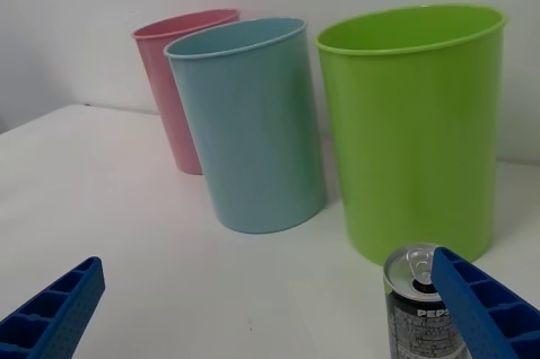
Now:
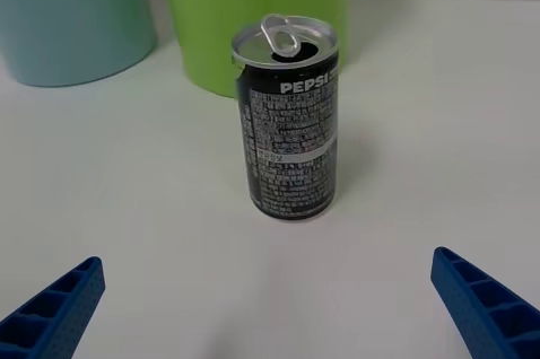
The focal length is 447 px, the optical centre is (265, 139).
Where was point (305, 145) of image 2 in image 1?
[436, 352]
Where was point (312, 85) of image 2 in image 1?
[442, 313]
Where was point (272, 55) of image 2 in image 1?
[413, 282]
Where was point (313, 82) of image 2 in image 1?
[443, 312]
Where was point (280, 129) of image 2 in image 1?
[417, 338]
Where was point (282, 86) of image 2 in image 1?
[419, 311]
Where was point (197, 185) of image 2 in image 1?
[349, 351]
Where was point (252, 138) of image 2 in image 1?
[395, 336]
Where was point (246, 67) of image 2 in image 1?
[393, 291]
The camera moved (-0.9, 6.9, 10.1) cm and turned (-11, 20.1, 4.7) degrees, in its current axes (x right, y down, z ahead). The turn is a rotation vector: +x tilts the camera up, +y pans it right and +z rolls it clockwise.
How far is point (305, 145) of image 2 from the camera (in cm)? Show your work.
In image 1: (436, 352)
Lens distortion: small
Corrected for the turn = (436, 352) rotated by (11, -20.1, -4.7) degrees = (277, 237)
Disparity in y = 237 - 145 = 92 px
Pixels from centre = 237 - 139 = 98 px
Depth = (focal length * move down - pixels from centre * move ahead) / disparity = (447 * 6.9 - 98 * 10.1) / 92 = (3084.3 - 989.8) / 92 = 2094.5 / 92 = 22.8 cm
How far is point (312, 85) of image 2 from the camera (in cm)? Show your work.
In image 1: (442, 313)
Lens distortion: small
Corrected for the turn = (442, 313) rotated by (11, -20.1, -4.7) degrees = (281, 204)
Disparity in y = 204 - 85 = 119 px
Pixels from centre = 204 - 139 = 65 px
Depth = (focal length * move down - pixels from centre * move ahead) / disparity = (447 * 6.9 - 65 * 10.1) / 119 = (3084.3 - 656.5) / 119 = 2427.8 / 119 = 20.4 cm
